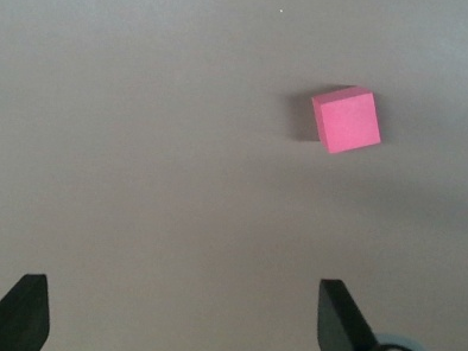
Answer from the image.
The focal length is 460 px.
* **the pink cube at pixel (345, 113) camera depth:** 20.4 inches
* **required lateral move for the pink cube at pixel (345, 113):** right
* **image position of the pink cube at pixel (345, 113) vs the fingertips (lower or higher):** higher
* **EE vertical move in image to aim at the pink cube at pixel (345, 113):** up
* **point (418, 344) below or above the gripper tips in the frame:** below
